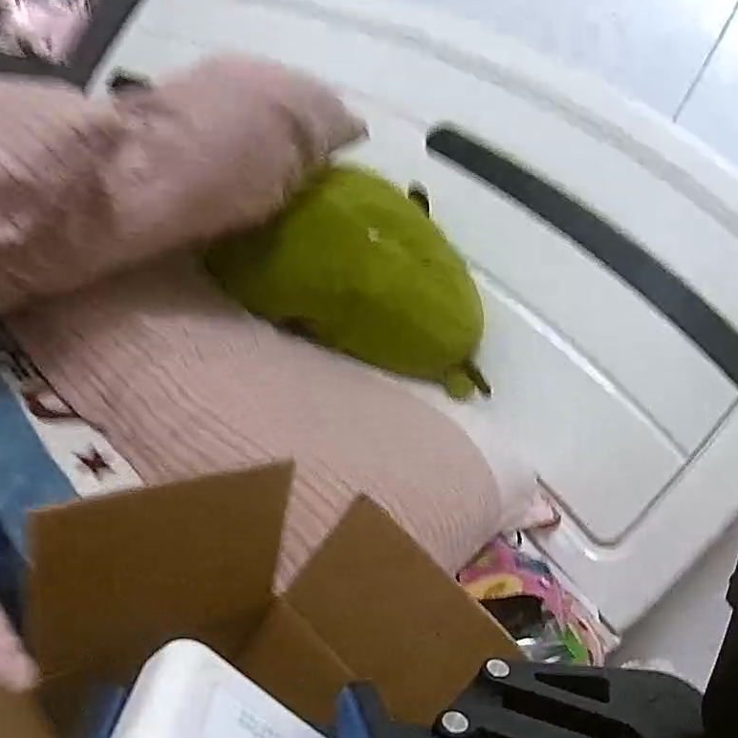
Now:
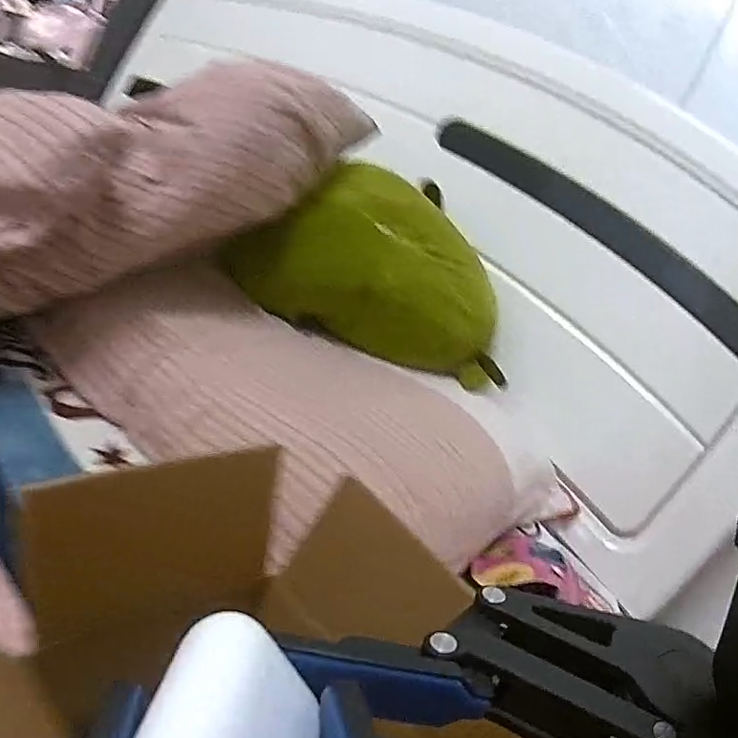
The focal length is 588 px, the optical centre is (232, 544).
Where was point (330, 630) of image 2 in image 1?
[336, 651]
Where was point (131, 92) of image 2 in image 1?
[112, 87]
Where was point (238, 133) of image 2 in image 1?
[232, 131]
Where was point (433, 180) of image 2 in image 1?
[421, 184]
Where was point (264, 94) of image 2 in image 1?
[259, 93]
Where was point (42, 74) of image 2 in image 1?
[22, 67]
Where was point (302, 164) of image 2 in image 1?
[293, 165]
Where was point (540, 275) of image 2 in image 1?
[526, 284]
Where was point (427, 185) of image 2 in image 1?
[415, 190]
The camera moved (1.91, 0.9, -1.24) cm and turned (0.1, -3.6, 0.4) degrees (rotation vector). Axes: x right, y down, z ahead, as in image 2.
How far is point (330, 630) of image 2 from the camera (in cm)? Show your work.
Match in image 1: (336, 651)
Lens distortion: small
With the camera's turn undone = (336, 651) rotated by (-0.1, 3.6, -0.4) degrees = (375, 653)
Disparity in x = 375 − 330 = 45 px
Pixels from centre = 375 − 232 = 143 px
Depth = (focal length × move right − pixels from centre × move ahead) / disparity = (588 × 1.91 − 143 × (-1.24)) / 45 = (1123.08 − (-177.32)) / 45 = 1300.4 / 45 = 28.9 cm
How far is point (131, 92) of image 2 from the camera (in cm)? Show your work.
Match in image 1: (112, 87)
Lens distortion: too large to triangulate
Estimated depth ≈ 102.8 cm
